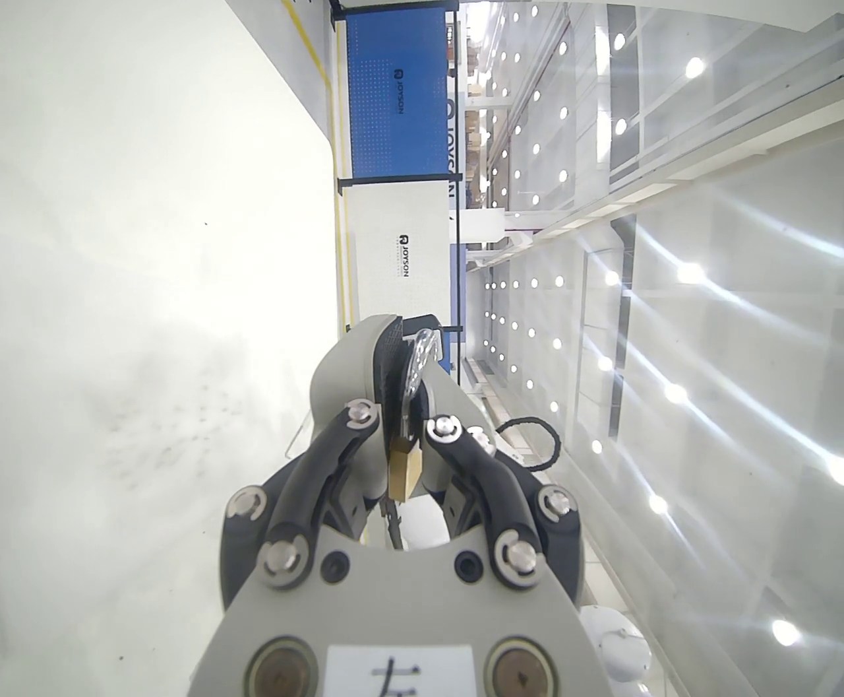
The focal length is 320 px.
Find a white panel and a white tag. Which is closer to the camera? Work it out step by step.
White panel: at (396, 217), depth ≈ 273.3 cm
White tag: at (399, 670), depth ≈ 4.6 cm
Comparison: 4.6 < 273.3
Closer: white tag
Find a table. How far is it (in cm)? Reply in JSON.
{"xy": [131, 197], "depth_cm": 19.3}
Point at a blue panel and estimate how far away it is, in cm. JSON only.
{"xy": [396, 132], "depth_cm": 256.7}
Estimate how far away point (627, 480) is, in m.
4.43
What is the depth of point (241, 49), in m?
0.29
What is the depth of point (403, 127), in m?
2.56
